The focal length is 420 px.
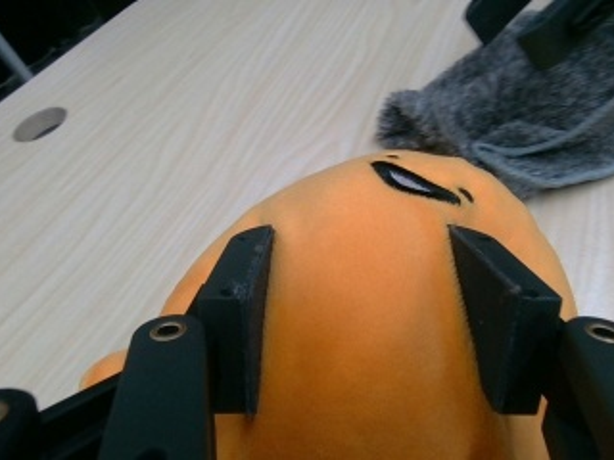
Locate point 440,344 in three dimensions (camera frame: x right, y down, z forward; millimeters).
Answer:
(27, 23, 84)

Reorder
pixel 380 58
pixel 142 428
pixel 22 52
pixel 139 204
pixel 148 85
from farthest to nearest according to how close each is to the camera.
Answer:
pixel 22 52 → pixel 148 85 → pixel 380 58 → pixel 139 204 → pixel 142 428

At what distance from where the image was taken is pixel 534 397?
0.07 metres

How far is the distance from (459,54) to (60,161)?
0.33m

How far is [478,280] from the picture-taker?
0.270 feet

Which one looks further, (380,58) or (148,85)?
(148,85)

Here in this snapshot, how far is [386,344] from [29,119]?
438 mm

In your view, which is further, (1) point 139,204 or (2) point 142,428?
(1) point 139,204

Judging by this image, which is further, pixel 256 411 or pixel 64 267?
pixel 64 267

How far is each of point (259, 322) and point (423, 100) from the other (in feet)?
0.64

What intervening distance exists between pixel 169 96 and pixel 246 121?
9.4 centimetres

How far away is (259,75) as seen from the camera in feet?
1.19

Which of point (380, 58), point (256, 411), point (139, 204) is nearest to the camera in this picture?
point (256, 411)

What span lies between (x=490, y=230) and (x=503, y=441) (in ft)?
0.17

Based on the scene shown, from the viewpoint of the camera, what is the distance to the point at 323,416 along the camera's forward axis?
0.08 m

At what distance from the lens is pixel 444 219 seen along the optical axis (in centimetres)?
10.5

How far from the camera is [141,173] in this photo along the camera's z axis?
311 mm

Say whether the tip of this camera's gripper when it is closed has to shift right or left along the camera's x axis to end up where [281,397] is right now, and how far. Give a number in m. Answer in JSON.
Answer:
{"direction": "left", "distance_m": 0.020}

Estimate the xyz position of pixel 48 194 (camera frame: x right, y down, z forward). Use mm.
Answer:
(-194, -27, 317)

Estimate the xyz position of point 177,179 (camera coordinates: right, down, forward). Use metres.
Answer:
(-0.092, -0.036, 0.298)

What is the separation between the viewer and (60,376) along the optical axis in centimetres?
21.9

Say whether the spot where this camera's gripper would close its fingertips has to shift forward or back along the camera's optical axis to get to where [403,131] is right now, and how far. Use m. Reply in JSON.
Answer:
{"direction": "forward", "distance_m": 0.147}

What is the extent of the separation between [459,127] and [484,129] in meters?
0.02

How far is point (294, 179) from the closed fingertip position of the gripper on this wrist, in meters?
0.17

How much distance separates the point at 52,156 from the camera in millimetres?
350

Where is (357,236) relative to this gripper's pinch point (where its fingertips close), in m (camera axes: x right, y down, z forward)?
(-0.003, -0.005, -0.017)

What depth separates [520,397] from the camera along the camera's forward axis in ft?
0.24
